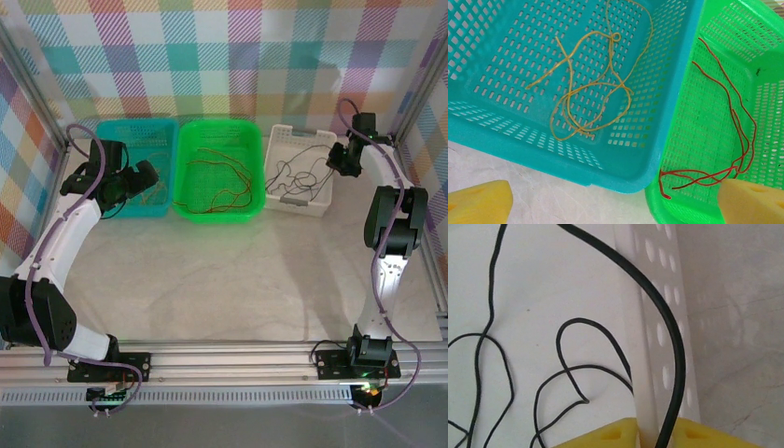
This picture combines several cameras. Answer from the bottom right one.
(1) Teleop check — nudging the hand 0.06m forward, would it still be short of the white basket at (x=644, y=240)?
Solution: no
